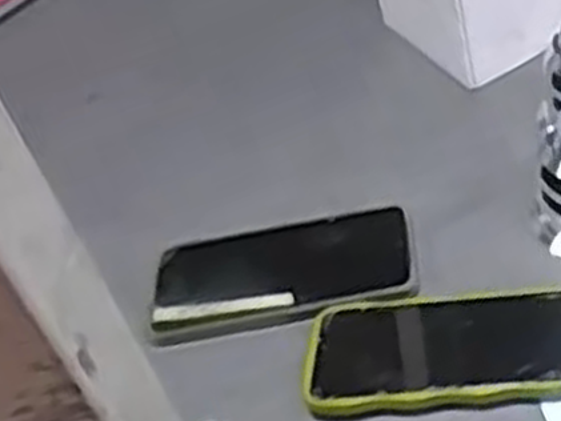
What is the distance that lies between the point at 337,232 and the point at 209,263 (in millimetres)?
89

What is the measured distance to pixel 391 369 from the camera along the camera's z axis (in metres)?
0.62

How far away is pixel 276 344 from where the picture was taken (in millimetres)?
682

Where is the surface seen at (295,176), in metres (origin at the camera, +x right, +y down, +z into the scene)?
(0.013, -0.027, 0.857)

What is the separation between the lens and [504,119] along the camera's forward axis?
32.17 inches

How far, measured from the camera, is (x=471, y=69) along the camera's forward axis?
81.4cm

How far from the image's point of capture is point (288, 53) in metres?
1.10

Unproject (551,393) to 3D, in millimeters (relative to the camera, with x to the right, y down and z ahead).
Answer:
(150, 103, 587)

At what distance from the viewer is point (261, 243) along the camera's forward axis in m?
0.74

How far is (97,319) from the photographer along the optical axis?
381mm

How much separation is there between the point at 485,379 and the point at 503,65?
0.991 ft

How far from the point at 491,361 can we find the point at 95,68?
2.113 feet

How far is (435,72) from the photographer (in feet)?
2.79

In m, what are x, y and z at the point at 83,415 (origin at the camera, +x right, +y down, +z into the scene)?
(-0.062, 0.067, 0.381)

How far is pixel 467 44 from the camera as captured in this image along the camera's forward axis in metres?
0.80
